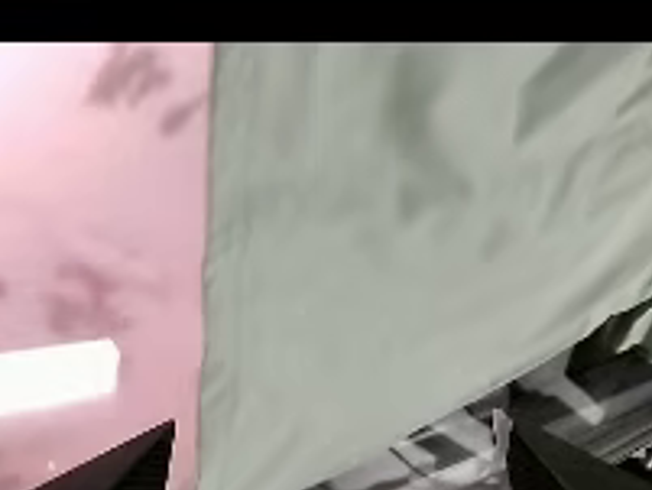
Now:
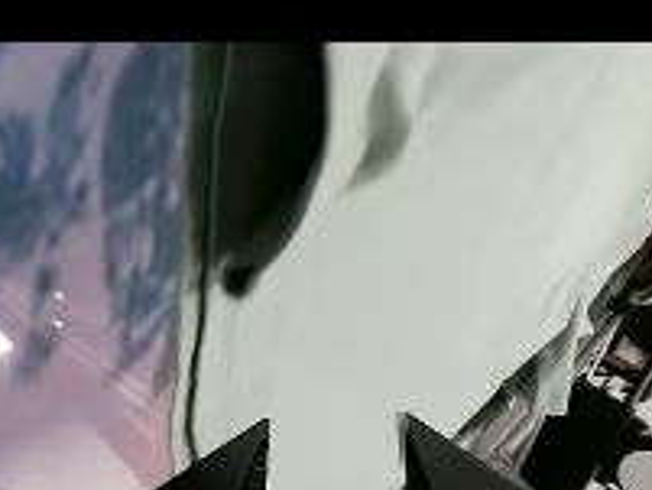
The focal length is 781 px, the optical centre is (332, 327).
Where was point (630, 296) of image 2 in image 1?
out of view
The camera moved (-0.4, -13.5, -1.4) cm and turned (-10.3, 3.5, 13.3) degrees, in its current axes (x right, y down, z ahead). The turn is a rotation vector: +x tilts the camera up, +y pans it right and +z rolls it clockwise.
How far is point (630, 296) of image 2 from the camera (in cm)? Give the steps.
Match in image 1: out of view, so can't triangulate
Depth by eye ≈ 98.8 cm
